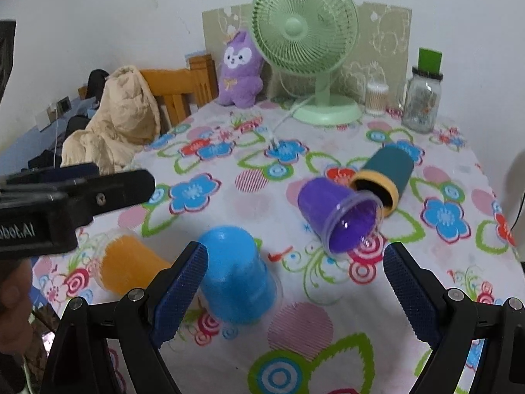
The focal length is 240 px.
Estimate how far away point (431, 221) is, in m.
0.28
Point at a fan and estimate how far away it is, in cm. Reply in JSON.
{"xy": [304, 18], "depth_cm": 34.3}
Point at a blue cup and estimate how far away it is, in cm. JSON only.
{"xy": [239, 289], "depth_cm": 15.9}
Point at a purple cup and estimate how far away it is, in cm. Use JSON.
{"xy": [338, 205], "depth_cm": 21.3}
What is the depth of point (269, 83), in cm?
66.1
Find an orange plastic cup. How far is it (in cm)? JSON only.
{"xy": [127, 265], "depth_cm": 16.9}
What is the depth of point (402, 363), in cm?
14.7
